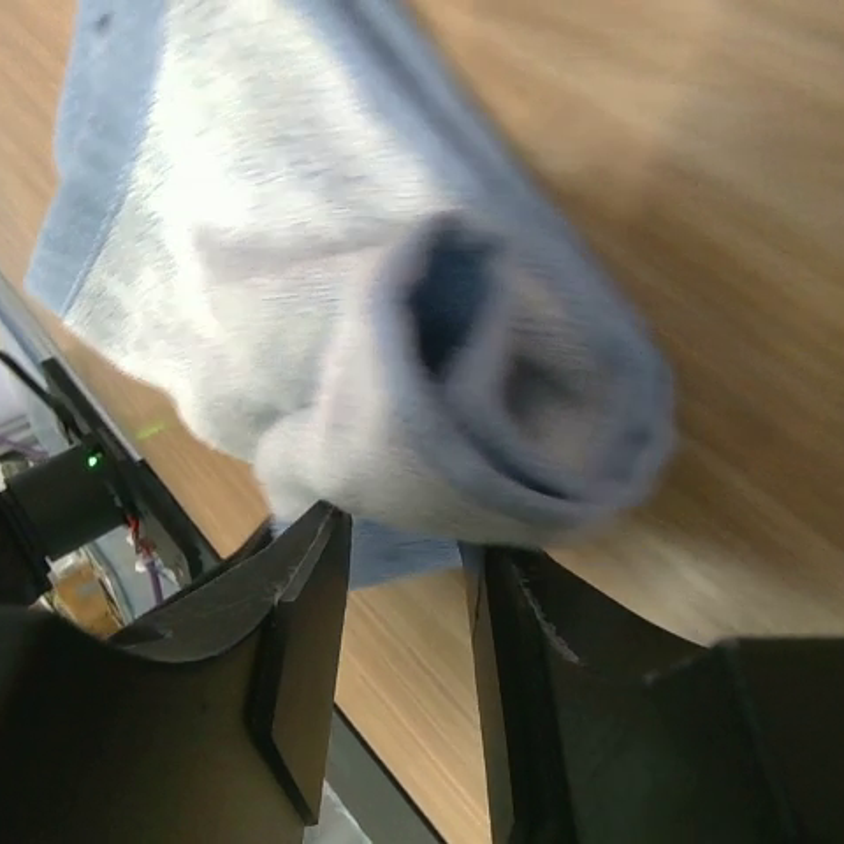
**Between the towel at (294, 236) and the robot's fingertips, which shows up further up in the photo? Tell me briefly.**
The towel at (294, 236) is further up in the photo.

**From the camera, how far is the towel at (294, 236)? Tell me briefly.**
From the viewpoint of this photo, the towel at (294, 236) is 148 millimeters away.

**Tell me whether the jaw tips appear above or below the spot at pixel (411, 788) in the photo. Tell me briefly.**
In the photo, the jaw tips are above the spot at pixel (411, 788).

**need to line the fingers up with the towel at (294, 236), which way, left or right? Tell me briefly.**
Relative to the gripper, the towel at (294, 236) is on the left.

